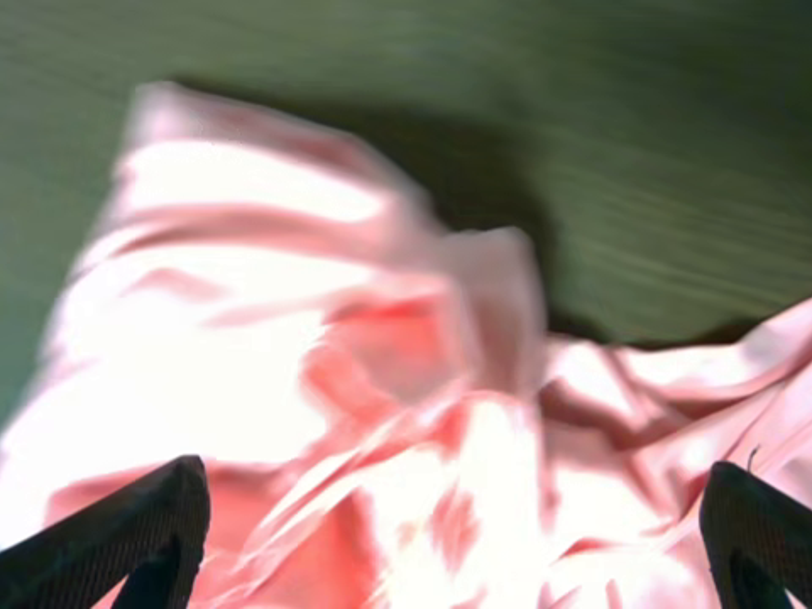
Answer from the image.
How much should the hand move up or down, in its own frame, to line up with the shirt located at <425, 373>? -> 20 mm down
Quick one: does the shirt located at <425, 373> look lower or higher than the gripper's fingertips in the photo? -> Higher
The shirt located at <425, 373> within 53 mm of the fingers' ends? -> No
